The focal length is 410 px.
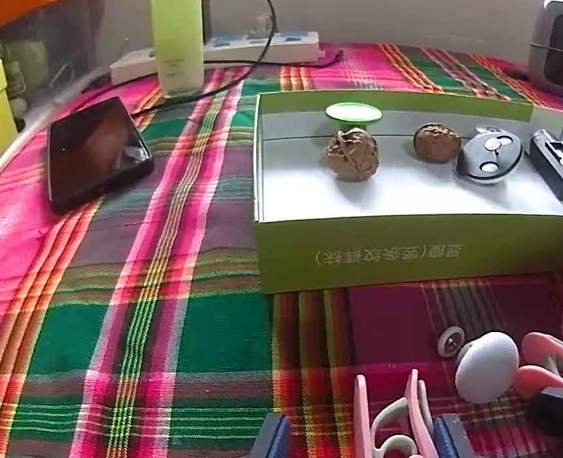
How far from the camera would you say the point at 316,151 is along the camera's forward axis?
255 millimetres

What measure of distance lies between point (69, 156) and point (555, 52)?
514mm

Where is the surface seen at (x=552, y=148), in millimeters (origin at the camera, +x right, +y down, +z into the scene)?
(174, -64, 224)

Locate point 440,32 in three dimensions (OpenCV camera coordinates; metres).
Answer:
(0.241, -0.344, 0.590)

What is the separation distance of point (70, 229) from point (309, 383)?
0.17 metres

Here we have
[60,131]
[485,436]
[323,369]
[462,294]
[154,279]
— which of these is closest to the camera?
[485,436]

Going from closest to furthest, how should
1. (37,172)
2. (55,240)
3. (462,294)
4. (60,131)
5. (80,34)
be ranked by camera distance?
(462,294)
(55,240)
(37,172)
(60,131)
(80,34)

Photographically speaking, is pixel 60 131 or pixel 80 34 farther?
pixel 80 34

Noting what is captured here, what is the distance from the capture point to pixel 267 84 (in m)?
0.37

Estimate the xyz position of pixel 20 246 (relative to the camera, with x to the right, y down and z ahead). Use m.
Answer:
(-0.163, 0.000, 0.215)

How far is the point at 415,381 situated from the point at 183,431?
0.08 m

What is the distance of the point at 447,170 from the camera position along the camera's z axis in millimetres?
236

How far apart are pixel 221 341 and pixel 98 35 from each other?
65.0 centimetres

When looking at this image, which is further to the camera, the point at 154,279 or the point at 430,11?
the point at 430,11

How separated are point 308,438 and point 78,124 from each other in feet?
1.05

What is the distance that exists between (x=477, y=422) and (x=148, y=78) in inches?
18.94

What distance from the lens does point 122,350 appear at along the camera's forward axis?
14.9 centimetres

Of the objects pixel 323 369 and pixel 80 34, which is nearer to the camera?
pixel 323 369

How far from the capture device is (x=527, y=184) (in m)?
0.23

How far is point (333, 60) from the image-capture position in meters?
0.45

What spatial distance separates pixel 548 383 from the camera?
10.5 cm

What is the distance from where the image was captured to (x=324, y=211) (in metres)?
0.20

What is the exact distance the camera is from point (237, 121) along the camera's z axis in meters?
0.30
